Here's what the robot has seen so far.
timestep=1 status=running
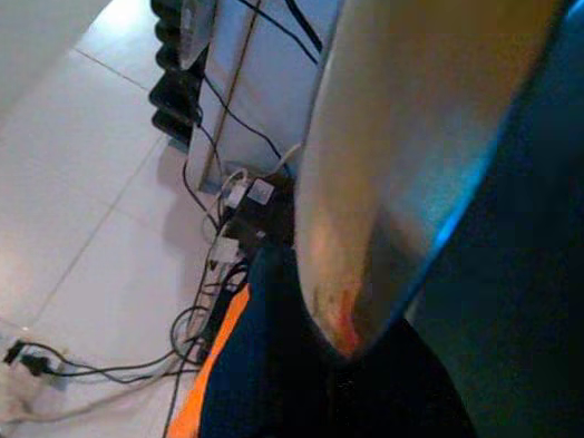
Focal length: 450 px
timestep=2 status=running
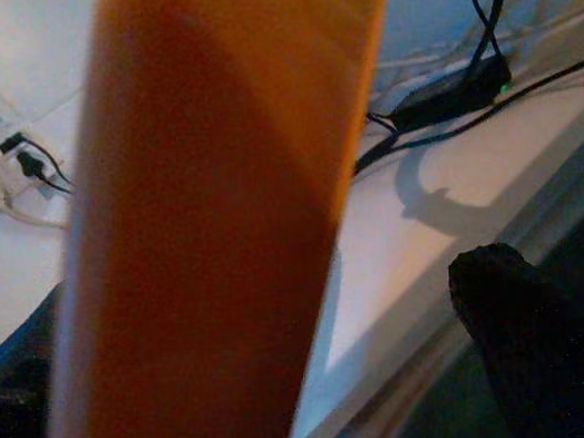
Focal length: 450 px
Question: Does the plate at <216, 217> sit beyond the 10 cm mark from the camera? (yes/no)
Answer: No

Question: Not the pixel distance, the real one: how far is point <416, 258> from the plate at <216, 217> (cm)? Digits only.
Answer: 28.9

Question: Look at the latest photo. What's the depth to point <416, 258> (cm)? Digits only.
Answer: 32.4

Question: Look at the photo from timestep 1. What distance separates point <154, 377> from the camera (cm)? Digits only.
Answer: 79.9

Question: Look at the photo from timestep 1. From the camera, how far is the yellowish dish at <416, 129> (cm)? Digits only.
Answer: 7.1

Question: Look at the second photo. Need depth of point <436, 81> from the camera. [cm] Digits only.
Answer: 52.0

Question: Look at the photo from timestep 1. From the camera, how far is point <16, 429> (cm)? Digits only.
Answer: 72.0

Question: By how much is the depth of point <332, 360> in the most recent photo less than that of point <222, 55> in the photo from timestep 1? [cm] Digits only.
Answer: 26.9

